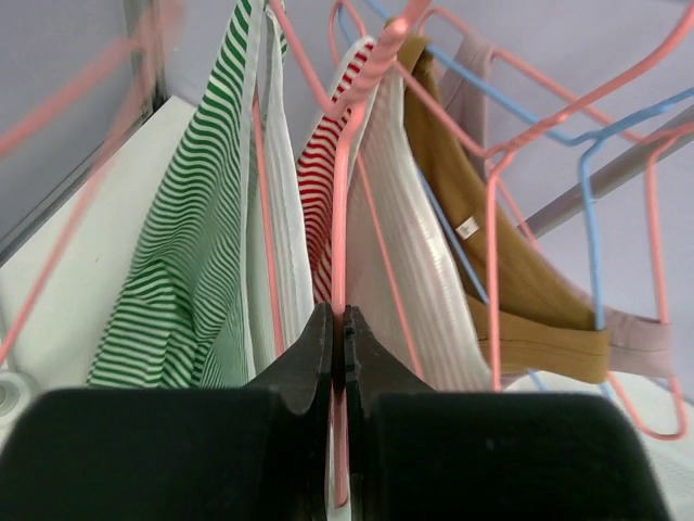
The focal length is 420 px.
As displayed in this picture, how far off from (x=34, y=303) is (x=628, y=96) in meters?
0.675

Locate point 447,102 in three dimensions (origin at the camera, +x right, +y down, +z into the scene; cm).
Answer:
(8.0, -13.1, 34.0)

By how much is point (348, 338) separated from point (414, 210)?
0.190 m

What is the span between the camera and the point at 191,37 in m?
0.570

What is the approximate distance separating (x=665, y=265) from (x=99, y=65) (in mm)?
778

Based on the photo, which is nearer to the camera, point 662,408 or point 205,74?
point 205,74

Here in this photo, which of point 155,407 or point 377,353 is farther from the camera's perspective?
point 377,353

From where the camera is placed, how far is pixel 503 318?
31.2 centimetres

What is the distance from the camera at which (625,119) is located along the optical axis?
0.212 metres

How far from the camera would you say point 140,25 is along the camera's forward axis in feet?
1.794

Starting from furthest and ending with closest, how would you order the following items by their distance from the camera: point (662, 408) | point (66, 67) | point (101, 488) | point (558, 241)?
point (662, 408) → point (558, 241) → point (66, 67) → point (101, 488)

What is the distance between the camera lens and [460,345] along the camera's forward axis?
262 mm

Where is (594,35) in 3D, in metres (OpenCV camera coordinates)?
(0.218, -0.203, 0.370)

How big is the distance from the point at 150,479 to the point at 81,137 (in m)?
0.669

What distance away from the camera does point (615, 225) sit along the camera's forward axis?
1.755 ft

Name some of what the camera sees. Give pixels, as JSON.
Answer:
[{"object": "pink hanger", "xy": [339, 217]}]

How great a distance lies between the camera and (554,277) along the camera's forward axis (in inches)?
11.64

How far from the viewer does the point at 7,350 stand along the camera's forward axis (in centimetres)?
44.7
